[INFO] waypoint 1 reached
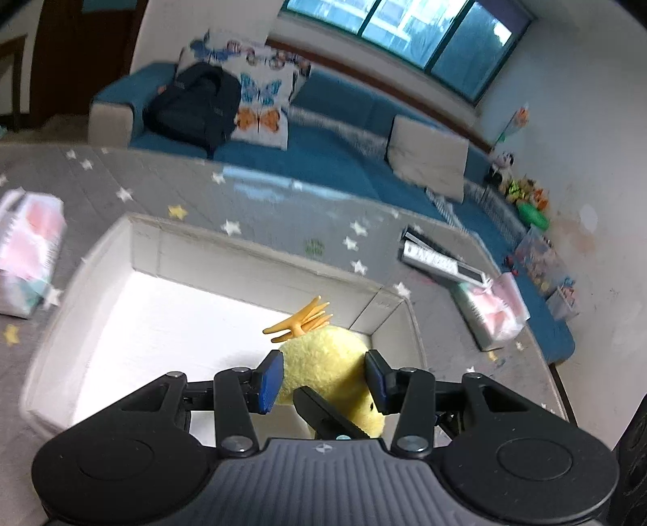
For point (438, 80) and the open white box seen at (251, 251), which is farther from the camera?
Point (438, 80)
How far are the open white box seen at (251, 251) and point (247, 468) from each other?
21.7 cm
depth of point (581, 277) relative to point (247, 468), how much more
137.5 cm
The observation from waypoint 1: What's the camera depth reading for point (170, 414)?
6.7 cm
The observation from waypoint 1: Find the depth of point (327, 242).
41.9 cm
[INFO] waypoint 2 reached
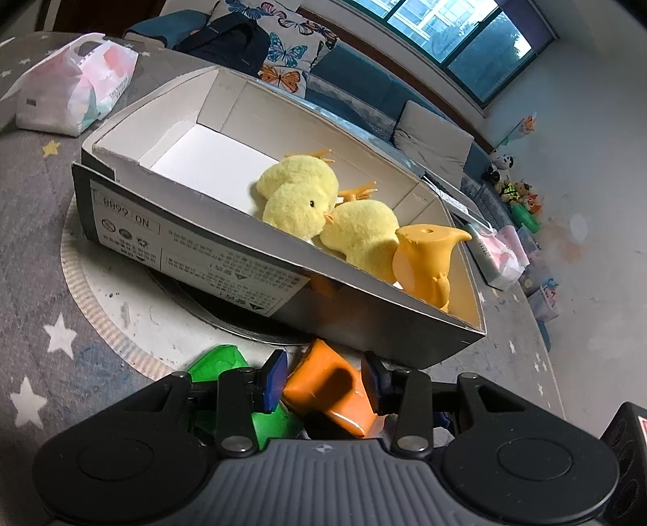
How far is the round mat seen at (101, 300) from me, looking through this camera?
13.4 cm
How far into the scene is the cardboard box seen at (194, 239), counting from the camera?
12.4 cm
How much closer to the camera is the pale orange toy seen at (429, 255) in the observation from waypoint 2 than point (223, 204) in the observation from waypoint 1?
18.8 cm
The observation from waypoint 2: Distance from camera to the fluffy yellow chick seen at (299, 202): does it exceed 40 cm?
No
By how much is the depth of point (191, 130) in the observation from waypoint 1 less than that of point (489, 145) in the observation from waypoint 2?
123.7 cm
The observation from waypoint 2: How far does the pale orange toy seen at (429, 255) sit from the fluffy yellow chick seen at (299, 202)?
9.5 cm
